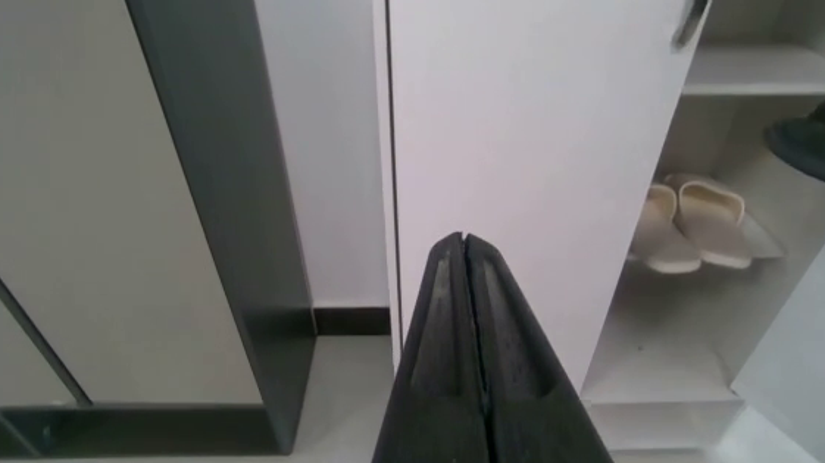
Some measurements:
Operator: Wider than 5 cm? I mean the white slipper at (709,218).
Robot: Yes.
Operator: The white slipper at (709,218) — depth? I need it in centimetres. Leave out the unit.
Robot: 63.6
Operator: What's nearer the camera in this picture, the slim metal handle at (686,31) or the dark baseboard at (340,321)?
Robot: slim metal handle
